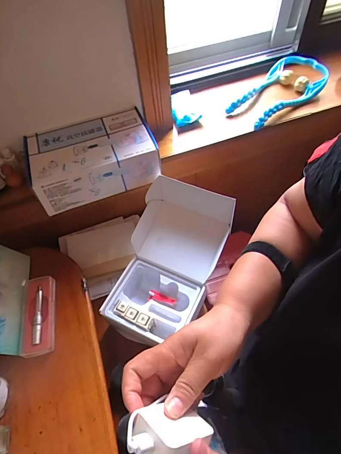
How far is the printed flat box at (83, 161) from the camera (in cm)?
74.0
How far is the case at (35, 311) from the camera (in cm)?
65.3
